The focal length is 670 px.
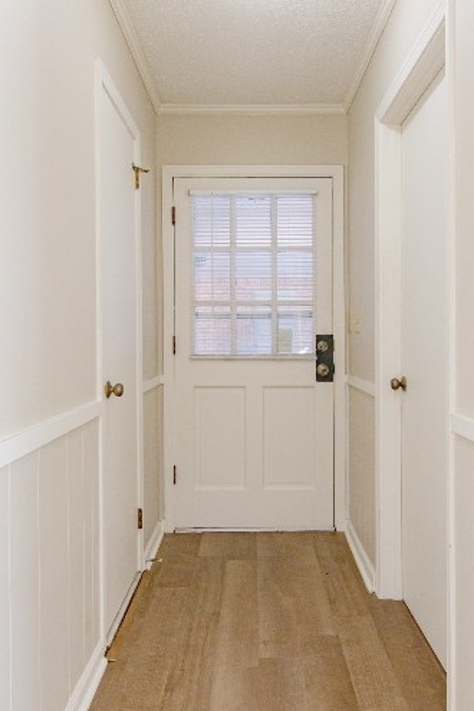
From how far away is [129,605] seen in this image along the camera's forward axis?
2.72 m

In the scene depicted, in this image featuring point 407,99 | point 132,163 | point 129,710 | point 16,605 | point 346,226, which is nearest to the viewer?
point 16,605

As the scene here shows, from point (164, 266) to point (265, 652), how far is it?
211 centimetres

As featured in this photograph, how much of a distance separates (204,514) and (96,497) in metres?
1.65

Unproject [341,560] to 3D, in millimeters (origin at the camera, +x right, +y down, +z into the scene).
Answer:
(504, 989, 3258)

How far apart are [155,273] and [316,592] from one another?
1.83 metres

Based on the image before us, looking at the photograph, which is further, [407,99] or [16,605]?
[407,99]

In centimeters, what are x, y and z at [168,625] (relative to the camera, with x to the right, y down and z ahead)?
(-25, 100, 253)

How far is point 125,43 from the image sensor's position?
9.04 ft

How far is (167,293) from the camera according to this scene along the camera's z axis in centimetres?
371

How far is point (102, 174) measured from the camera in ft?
7.52

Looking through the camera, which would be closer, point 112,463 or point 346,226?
point 112,463

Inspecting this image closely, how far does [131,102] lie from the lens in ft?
9.48

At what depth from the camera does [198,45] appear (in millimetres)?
2902

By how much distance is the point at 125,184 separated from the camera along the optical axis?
2769 millimetres

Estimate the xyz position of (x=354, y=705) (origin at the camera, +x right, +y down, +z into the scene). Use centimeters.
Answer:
(34, 102, 197)

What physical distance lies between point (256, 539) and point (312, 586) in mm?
732

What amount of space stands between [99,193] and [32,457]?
40.5 inches

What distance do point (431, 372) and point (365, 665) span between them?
0.99m

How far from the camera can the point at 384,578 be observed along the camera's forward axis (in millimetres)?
2777

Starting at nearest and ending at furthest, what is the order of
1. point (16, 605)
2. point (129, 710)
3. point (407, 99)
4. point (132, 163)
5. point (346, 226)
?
point (16, 605), point (129, 710), point (407, 99), point (132, 163), point (346, 226)

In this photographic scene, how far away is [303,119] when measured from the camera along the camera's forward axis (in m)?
3.68

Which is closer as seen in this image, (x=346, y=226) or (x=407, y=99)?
(x=407, y=99)
